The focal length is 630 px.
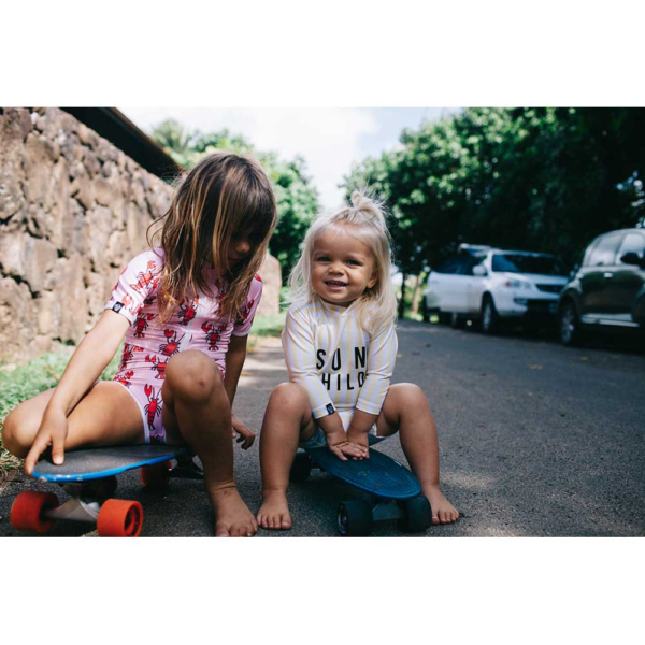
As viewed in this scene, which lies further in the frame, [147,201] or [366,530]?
[147,201]

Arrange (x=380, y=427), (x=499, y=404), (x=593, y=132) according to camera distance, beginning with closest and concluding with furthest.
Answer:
(x=380, y=427) < (x=499, y=404) < (x=593, y=132)

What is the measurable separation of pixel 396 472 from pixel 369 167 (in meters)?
20.3

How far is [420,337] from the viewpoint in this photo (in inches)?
423

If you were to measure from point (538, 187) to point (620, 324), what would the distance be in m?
6.29

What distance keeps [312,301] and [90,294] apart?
179 inches

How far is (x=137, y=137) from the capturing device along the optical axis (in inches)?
364

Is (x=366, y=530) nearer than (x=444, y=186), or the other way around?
(x=366, y=530)

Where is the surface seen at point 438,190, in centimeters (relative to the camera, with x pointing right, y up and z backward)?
(327, 373, -1784)

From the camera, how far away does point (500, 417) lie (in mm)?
4098

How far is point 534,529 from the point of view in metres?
2.18

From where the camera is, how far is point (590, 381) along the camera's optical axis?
5691 mm

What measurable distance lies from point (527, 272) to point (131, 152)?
23.0ft

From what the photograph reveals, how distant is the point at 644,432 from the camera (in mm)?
3697

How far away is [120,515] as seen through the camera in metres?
1.83

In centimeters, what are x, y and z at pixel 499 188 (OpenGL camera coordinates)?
(406, 307, -1446)

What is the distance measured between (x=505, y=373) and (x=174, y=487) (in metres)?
4.34

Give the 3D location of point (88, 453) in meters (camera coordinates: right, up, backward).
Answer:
(-0.71, -0.40, -1.92)

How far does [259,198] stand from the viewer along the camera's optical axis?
224 cm

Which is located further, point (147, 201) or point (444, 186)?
point (444, 186)

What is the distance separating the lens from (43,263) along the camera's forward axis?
528 cm

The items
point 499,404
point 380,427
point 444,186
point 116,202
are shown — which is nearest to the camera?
point 380,427

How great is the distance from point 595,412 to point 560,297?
200 inches
